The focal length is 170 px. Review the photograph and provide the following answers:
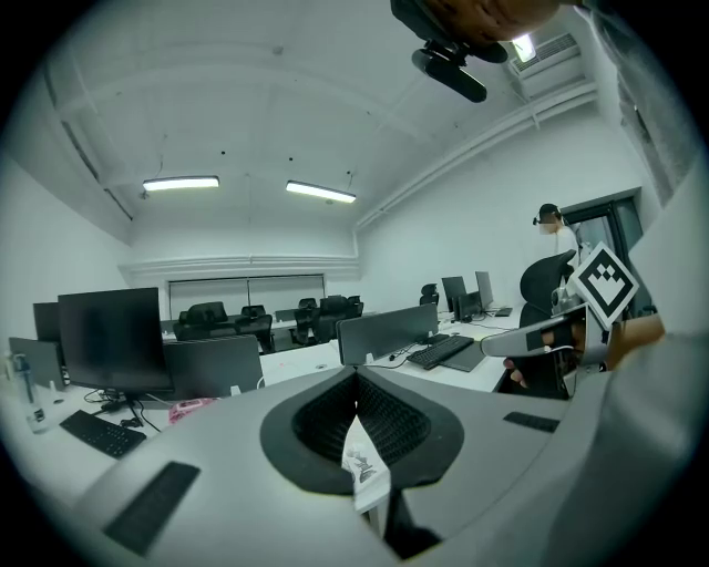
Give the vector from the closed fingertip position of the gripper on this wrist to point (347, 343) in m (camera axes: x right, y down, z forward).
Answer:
(-0.046, 0.237, 0.703)

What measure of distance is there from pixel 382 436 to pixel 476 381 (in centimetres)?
67.0

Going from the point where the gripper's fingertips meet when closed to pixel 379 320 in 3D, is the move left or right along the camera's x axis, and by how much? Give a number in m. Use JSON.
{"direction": "right", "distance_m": 0.130}

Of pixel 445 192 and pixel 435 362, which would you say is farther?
pixel 445 192

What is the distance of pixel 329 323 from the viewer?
5.753ft

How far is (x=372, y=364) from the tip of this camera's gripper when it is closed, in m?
0.81

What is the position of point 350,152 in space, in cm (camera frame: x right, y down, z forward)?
(-7.2, -225.1, 236.7)

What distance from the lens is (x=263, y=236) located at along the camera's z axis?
3.19 meters

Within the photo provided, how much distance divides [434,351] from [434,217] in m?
2.56

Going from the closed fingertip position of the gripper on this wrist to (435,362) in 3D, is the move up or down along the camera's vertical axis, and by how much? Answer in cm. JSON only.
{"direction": "down", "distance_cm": 29.7}

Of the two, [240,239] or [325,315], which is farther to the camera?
[240,239]

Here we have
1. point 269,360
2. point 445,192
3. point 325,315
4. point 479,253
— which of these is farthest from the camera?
point 445,192

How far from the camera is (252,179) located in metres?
2.51

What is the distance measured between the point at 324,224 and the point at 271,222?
1246mm

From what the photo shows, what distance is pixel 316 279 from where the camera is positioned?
4.32 m

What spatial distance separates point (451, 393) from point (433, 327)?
4.131ft

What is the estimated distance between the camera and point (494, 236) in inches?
72.09

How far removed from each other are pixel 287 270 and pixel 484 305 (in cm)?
368.6

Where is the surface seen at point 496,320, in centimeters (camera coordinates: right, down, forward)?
(127.4, 31.1, 122.4)

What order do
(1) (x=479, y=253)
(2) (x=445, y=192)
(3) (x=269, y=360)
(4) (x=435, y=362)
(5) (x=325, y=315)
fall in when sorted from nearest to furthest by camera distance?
1. (4) (x=435, y=362)
2. (3) (x=269, y=360)
3. (5) (x=325, y=315)
4. (1) (x=479, y=253)
5. (2) (x=445, y=192)

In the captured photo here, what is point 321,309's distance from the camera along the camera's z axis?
1721 mm

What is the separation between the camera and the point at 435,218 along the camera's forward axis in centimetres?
258.7

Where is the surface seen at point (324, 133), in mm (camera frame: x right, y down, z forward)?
(-457, -2267, 1948)

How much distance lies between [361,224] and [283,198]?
6.314ft

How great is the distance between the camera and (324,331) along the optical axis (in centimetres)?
172.3

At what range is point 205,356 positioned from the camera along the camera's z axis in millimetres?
501

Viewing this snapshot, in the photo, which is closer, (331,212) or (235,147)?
(235,147)
